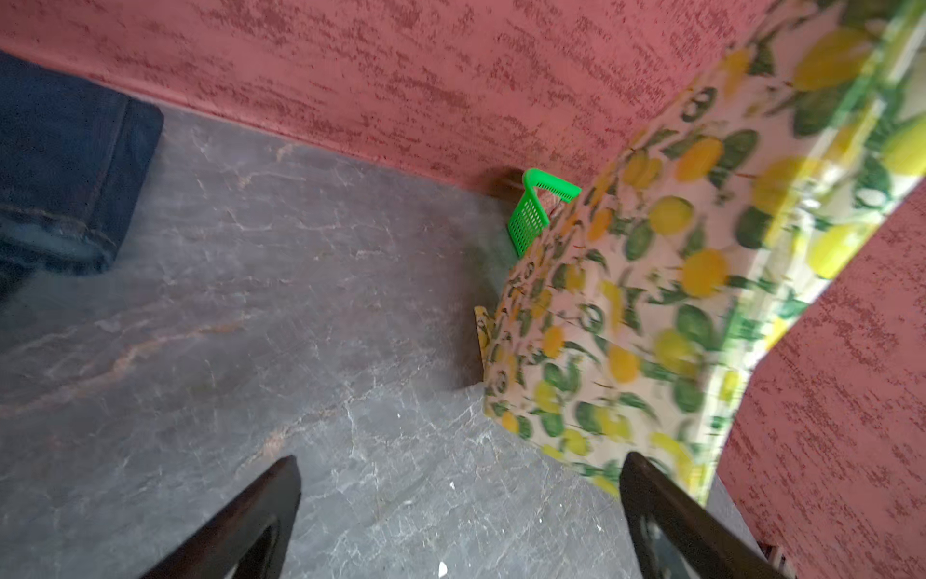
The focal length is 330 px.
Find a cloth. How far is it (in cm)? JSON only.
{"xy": [667, 276], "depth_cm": 17.5}
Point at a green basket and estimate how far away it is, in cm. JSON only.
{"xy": [528, 220], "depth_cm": 56.3}
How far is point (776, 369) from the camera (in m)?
0.59
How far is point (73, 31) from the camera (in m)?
0.30
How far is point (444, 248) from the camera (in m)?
0.49
